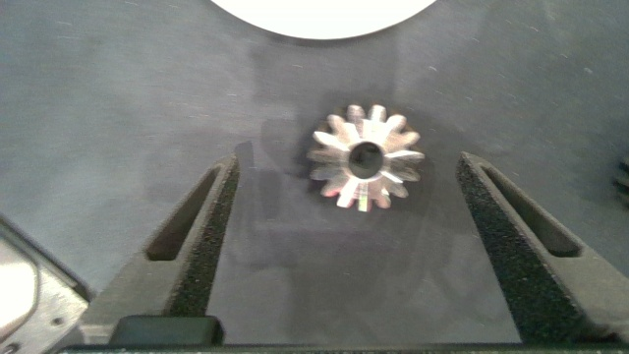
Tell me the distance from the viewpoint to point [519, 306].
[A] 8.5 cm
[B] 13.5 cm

A

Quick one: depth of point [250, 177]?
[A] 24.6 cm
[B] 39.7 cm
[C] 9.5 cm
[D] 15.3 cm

D

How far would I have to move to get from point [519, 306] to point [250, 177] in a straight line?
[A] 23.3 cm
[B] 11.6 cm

B

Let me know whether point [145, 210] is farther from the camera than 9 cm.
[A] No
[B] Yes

B

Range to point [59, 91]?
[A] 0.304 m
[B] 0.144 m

B

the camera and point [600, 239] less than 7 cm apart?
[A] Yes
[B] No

B

